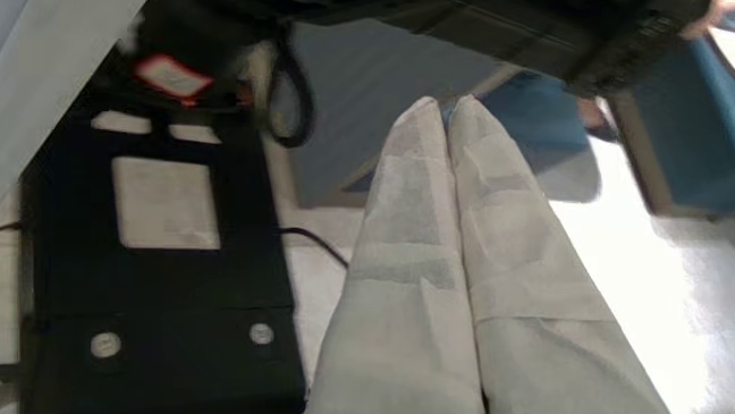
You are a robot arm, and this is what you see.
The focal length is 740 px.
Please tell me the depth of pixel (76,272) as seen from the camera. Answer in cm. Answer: 39.6 centimetres
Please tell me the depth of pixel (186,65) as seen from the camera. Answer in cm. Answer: 43.2 centimetres
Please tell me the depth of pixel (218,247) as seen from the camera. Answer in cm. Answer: 44.2 centimetres
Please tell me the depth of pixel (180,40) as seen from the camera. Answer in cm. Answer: 41.9 centimetres
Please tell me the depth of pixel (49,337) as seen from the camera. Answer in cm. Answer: 37.5 centimetres
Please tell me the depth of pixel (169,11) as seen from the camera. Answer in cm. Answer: 40.5 centimetres
